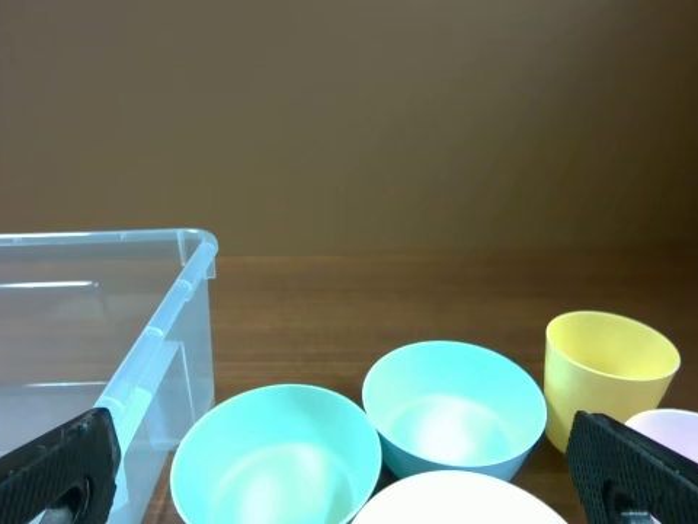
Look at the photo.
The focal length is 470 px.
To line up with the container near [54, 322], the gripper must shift left.
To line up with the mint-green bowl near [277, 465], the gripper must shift left.
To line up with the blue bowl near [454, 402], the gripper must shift right.
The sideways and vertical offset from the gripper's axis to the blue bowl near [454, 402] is 7.6cm to the right and 18.3cm down.
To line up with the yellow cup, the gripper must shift right.
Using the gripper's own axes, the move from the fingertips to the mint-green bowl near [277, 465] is 5.3cm to the left, 18.5cm down and 15.8cm forward.
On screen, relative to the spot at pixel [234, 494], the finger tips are higher.
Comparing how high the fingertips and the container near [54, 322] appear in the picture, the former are lower.
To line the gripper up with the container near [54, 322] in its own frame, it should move 23.6cm to the left and 12.4cm down.
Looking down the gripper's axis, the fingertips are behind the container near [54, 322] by 23.8cm.
